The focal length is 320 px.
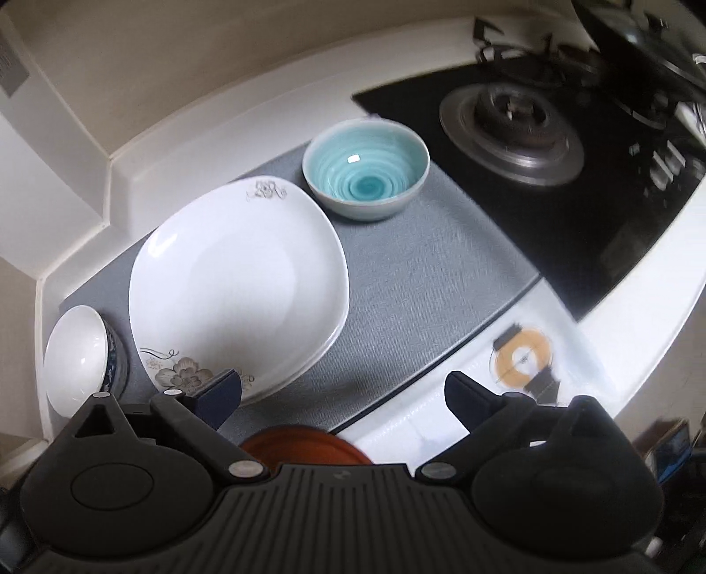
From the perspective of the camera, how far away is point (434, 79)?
41.4 centimetres

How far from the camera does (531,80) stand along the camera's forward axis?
1.302 feet

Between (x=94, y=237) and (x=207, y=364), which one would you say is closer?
(x=207, y=364)

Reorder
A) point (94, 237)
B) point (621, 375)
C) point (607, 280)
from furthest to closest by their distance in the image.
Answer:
point (94, 237), point (607, 280), point (621, 375)

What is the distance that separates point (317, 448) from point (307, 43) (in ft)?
1.71

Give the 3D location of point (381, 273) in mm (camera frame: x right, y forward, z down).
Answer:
(34, 297, -19)

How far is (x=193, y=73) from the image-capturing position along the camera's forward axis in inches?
13.59

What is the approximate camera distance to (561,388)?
0.760 ft

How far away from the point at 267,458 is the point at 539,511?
0.787 ft

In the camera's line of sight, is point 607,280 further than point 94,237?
No

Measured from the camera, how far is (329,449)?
23.2 cm

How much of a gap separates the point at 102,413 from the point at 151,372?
0.654 ft

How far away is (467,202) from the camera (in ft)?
1.00

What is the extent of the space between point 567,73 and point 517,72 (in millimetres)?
106

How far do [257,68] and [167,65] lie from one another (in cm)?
13.5

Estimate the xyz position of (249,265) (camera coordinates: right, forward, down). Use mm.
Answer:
(-90, 305, -28)

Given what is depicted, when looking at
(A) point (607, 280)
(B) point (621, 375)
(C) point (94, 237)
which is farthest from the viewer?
(C) point (94, 237)

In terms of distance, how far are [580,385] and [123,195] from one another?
58.7 centimetres

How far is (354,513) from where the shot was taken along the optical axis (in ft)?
0.15

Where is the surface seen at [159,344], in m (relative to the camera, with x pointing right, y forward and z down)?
(-0.171, 0.269, 0.046)

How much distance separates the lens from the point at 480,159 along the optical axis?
335 millimetres

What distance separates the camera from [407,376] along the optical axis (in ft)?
0.85

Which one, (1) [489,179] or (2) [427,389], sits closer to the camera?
(2) [427,389]
